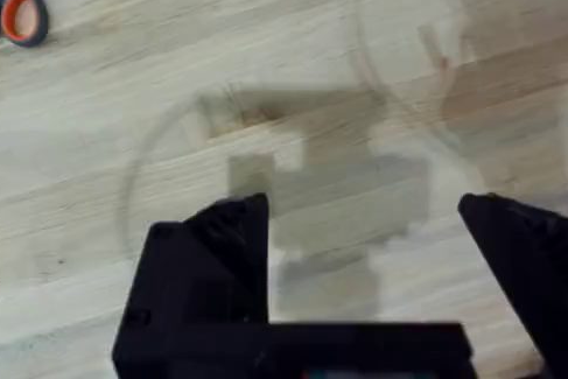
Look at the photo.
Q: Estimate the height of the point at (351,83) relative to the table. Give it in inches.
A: 0.0 in
